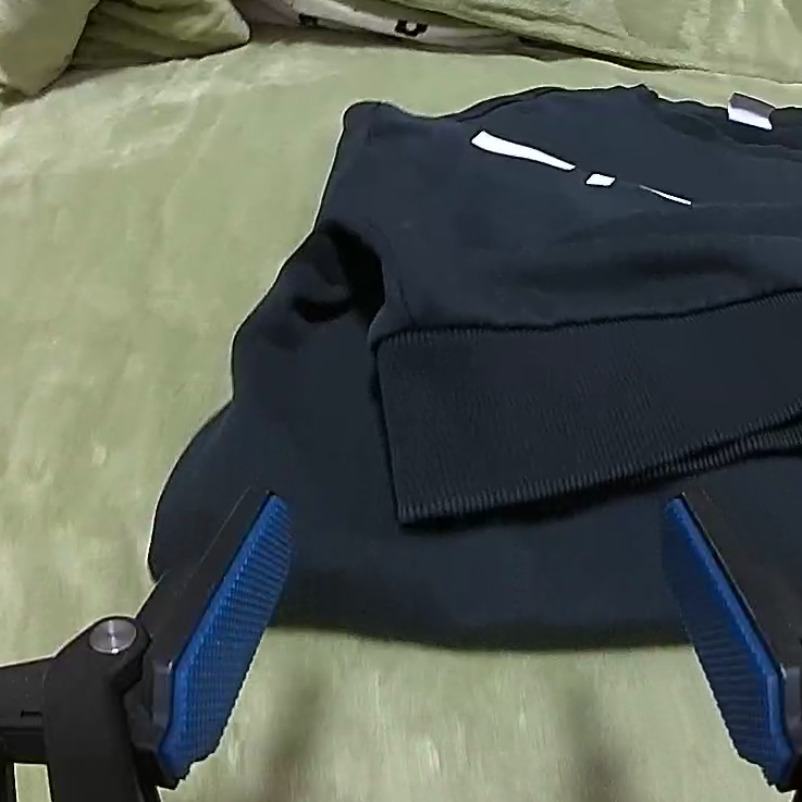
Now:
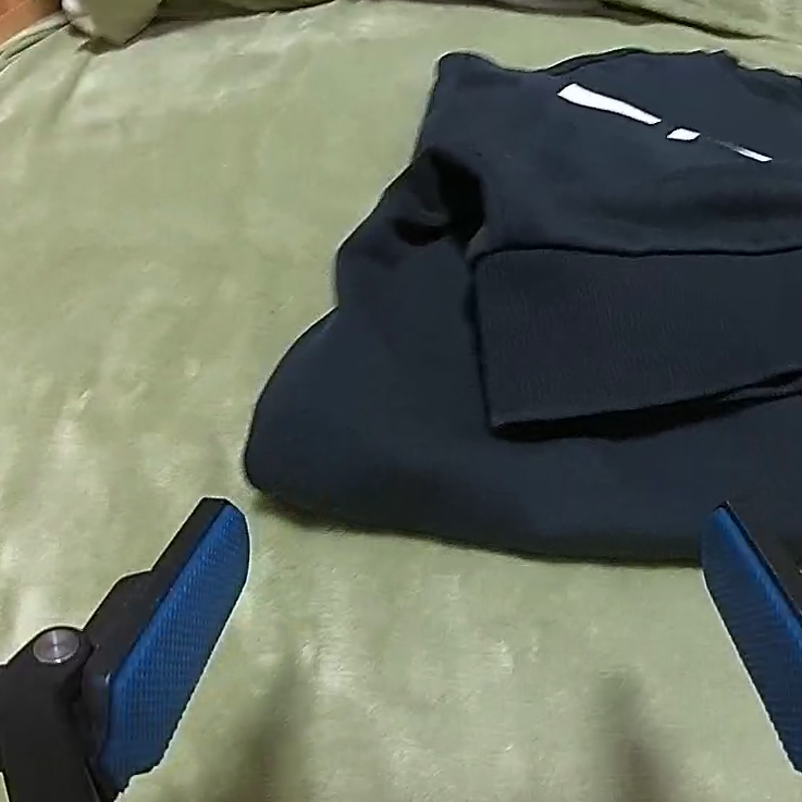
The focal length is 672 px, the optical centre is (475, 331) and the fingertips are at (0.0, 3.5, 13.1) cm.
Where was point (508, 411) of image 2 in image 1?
[417, 506]
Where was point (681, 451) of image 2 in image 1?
[603, 532]
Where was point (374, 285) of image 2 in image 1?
[275, 372]
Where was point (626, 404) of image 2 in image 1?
[541, 491]
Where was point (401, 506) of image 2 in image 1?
[314, 603]
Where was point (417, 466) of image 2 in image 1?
[326, 565]
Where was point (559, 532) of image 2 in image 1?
[479, 625]
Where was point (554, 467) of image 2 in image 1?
[469, 558]
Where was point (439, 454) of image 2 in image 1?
[348, 551]
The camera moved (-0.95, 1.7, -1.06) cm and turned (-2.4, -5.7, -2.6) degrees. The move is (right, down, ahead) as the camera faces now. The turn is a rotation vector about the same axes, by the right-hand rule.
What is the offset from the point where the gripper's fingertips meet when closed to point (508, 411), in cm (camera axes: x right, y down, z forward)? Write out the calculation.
Match in image 1: (417, 506)
Lens distortion: small
Without the rotation = (417, 506) rotated by (2.4, 5.7, 2.6) degrees = (477, 474)
Parallax in y = 474 - 411 = 63 px
Pixels from centre = 474 - 331 = 143 px
Depth = (focal length · move down - pixels from centre · move ahead) / parallax = (672 · 1.7 - 143 · (-1.06)) / 63 = (1142.4 - (-151.58)) / 63 = 1293.98 / 63 = 20.5 cm
Right of the camera = (x - centre x) · depth / focal length = (508 - 475) · 20.5 / 672 = 1.0 cm
Down from the camera = (y - centre y) · depth / focal length = (411 - 331) · 20.5 / 672 = 2.4 cm
From the fingertips = (right, down, depth) - fingertips = (1.0, 2.4, 20.5) - (0.0, 3.5, 13.1) = (1.0, -1.1, 7.4) cm
Would closing now pinch that exact spot? no
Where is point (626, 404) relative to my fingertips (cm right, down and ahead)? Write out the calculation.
Match in image 1: (541, 491)
Lens distortion: small
Without the rotation = (541, 491) rotated by (2.4, 5.7, 2.6) degrees = (602, 468)
Parallax in y = 468 - 404 = 64 px
Pixels from centre = 468 - 331 = 137 px
Depth = (focal length · move down - pixels from centre · move ahead) / parallax = (672 · 1.7 - 137 · (-1.06)) / 64 = (1142.4 - (-145.22)) / 64 = 1287.62 / 64 = 20.1 cm
Right of the camera = (x - centre x) · depth / focal length = (626 - 475) · 20.1 / 672 = 4.5 cm
Down from the camera = (y - centre y) · depth / focal length = (404 - 331) · 20.1 / 672 = 2.2 cm
From the fingertips = (right, down, depth) - fingertips = (4.5, 2.2, 20.1) - (0.0, 3.5, 13.1) = (4.5, -1.3, 7.0) cm
Would closing now pinch that exact spot? no
